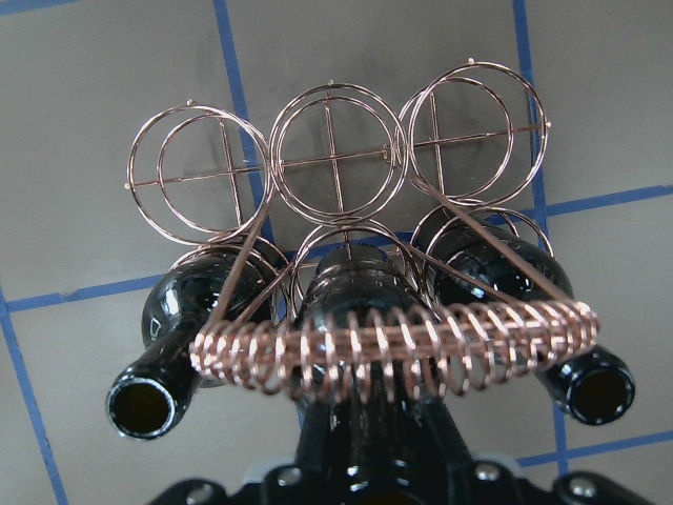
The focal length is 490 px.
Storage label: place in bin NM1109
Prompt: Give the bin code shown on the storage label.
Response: NM1109

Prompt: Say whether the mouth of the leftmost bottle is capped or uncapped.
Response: uncapped

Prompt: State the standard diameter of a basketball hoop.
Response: 18 inches (about 46 cm)

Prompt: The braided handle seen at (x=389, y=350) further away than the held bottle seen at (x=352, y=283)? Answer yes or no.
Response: no

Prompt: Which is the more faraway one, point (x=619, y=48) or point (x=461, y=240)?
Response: point (x=619, y=48)

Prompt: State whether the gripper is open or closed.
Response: closed around a dark bottle

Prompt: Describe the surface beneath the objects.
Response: grey surface with blue grid lines

